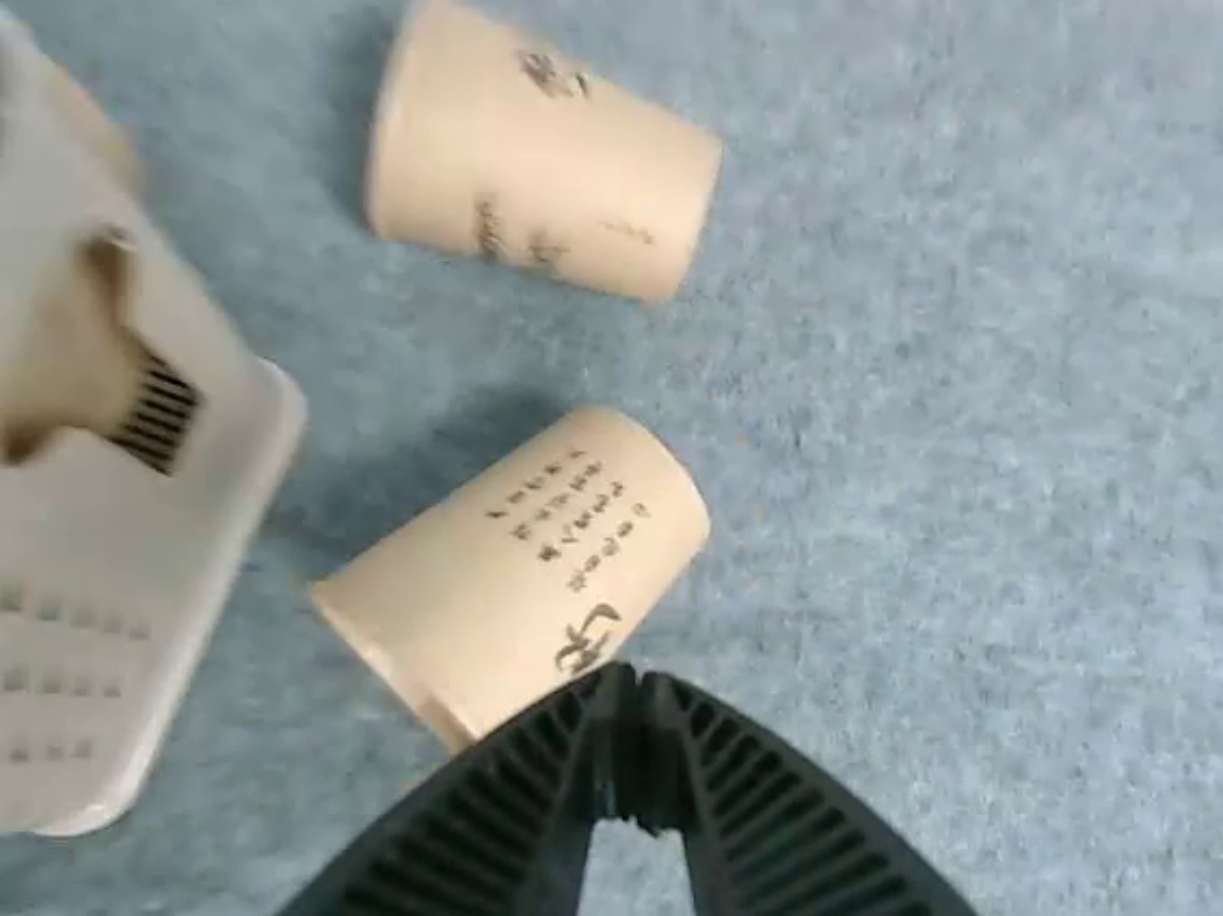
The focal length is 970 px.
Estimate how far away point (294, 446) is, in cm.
29.5
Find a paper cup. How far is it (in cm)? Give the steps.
Position in the image: (515, 158)
Edge pixels: (378, 101), (710, 192)
Apparent size = √((710 − 378)² + (192 − 101)²) = 344 px
Physical size ≈ 8.8 cm
Depth = focal length × physical size ÷ apparent size = 970 × 8.8 ÷ 344 = 24.8 cm
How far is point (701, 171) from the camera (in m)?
0.272
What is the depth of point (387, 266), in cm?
31.0
